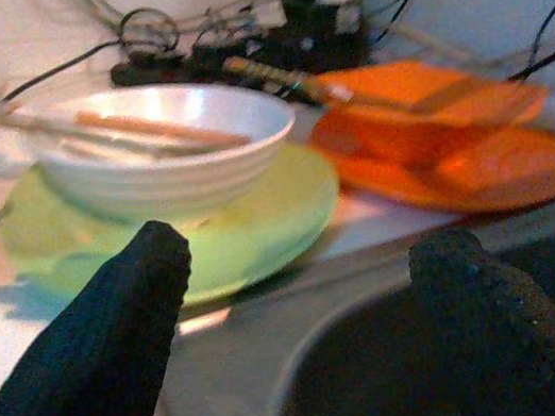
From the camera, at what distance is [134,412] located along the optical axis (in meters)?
0.068

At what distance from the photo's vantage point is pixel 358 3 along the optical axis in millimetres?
651

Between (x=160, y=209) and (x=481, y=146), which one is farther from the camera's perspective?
(x=481, y=146)

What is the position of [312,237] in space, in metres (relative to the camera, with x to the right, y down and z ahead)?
(0.020, 0.017, 0.248)

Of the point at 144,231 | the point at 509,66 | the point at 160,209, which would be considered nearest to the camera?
the point at 144,231

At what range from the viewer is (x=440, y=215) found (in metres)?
0.295

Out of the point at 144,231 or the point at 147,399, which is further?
the point at 144,231

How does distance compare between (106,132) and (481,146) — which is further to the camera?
(481,146)

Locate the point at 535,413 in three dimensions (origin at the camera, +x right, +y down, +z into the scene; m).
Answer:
(0.038, 0.030, 0.062)

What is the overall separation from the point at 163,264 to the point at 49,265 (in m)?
0.171

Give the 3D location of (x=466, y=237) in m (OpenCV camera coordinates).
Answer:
(0.041, 0.006, 0.092)

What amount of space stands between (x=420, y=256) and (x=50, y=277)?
0.630 feet

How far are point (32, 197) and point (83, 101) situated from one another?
0.241 ft

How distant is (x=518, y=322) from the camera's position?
6.6 centimetres

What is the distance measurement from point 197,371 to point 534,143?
0.341 meters

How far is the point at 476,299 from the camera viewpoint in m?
0.076

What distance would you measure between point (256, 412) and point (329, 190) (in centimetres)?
16.4

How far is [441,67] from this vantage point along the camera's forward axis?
544 millimetres

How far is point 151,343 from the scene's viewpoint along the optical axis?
0.247ft

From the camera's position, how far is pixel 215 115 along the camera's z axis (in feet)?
1.026

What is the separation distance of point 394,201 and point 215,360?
0.183 m

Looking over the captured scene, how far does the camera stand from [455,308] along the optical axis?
8.3 centimetres

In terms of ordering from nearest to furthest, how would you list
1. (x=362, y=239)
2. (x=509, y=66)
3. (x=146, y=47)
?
(x=362, y=239) → (x=509, y=66) → (x=146, y=47)
